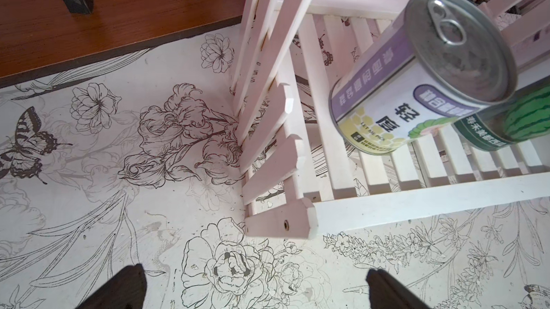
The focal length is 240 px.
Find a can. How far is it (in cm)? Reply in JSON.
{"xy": [438, 67], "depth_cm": 12.6}
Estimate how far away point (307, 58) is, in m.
0.21
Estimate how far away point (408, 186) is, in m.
0.19
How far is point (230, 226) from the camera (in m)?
0.28
